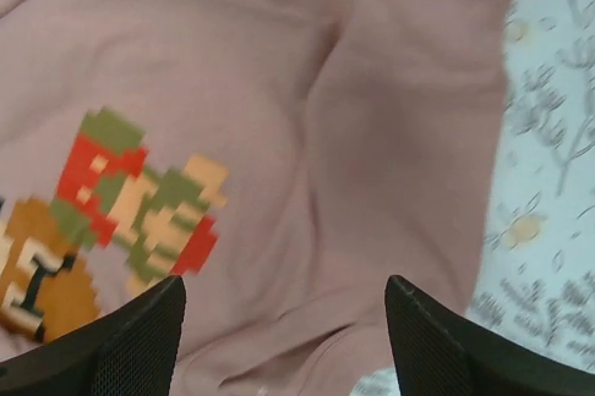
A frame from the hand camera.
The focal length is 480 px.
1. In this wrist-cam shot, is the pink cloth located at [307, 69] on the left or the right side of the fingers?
Confirmed: right.
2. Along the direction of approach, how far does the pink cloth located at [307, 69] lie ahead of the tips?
The pink cloth located at [307, 69] is 5.0 inches ahead.
